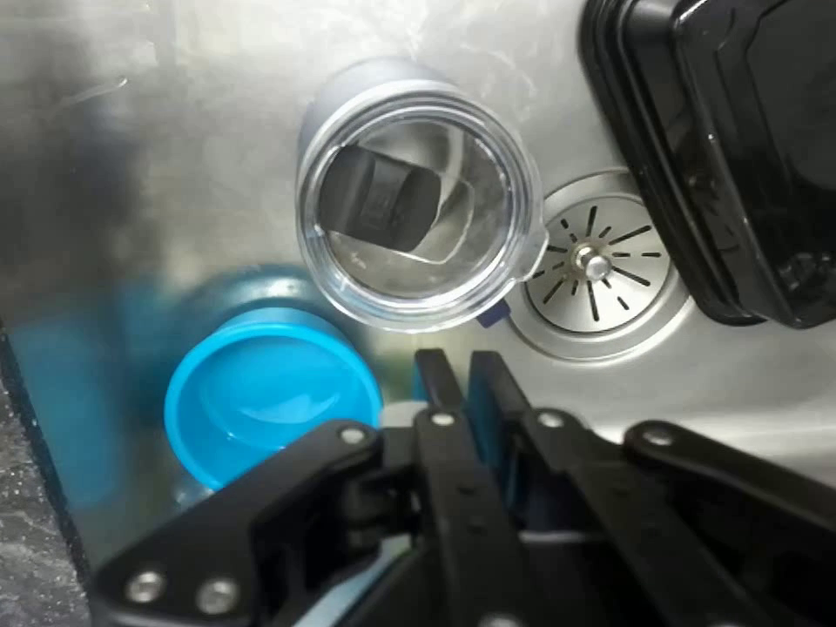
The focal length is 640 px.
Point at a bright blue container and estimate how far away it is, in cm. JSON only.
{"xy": [270, 392], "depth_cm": 38.8}
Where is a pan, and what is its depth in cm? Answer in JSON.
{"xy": [818, 148], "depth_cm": 28.7}
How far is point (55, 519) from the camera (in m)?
0.250
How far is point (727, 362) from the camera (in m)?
0.394
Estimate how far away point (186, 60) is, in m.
0.312
